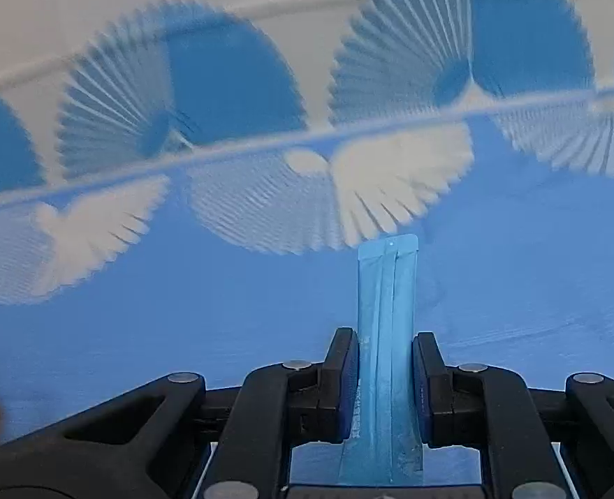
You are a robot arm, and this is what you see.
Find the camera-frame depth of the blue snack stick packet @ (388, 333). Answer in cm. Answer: 14.3 cm
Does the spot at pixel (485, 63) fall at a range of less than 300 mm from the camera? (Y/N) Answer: N
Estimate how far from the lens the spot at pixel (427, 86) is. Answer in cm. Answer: 47.4 cm
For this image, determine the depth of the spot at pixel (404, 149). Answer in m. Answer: 0.455 m
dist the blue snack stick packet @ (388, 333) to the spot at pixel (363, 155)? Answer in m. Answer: 0.340 m
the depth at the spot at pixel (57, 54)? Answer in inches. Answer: 18.5 in
